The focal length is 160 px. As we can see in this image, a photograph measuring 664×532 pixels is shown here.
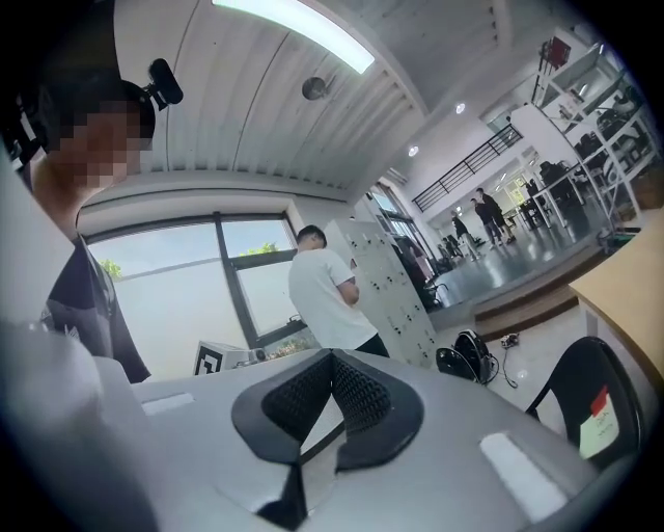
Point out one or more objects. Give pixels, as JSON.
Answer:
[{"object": "chair backrest", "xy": [596, 406]}]

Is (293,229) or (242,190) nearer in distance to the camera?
(242,190)

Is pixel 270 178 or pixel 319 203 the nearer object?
pixel 270 178

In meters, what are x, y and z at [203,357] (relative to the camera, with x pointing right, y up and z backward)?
(-0.168, -0.115, -0.154)

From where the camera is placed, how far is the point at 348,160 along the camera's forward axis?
2.110 meters

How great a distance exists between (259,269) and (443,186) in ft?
24.145

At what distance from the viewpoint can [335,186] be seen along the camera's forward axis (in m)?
2.563

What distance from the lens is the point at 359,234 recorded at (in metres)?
1.661

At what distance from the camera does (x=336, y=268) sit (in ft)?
2.908

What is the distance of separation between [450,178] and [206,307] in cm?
810.2

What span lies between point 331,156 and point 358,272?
171.8 cm

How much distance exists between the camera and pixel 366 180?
238.8 cm

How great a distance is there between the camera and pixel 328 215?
2254mm

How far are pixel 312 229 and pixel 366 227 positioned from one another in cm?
95.7

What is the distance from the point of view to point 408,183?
20.457 ft

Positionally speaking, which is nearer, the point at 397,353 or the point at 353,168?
the point at 397,353

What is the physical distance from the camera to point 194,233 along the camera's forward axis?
1350 millimetres

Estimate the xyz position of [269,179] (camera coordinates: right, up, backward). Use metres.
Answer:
(-0.793, 1.133, -1.729)
